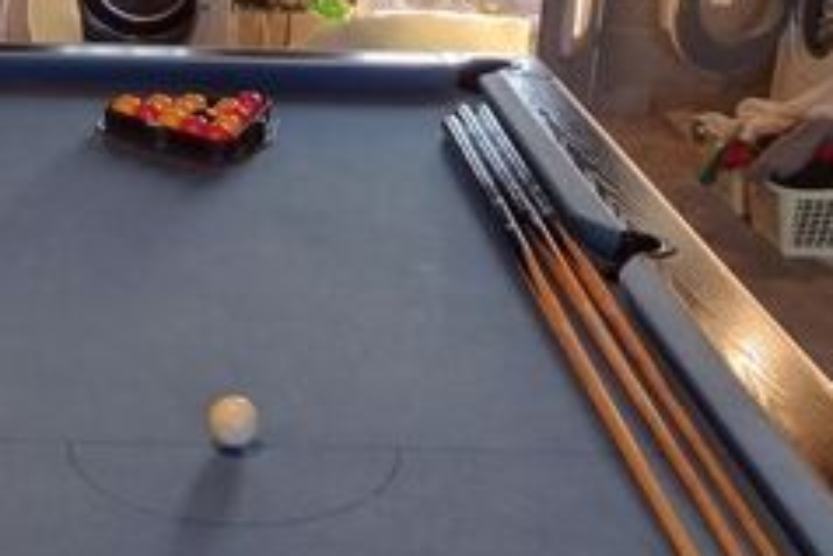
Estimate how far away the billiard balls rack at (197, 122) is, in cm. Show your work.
Opposite edges: (102, 126), (271, 126)
True size ≈ 26.8 cm
Size in the image = 271 − 102 = 169 px
Focal length ≈ 1750 px
Depth = focal length × true size / size in the image = 1750 × 26.8 / 169 = 277.5 cm
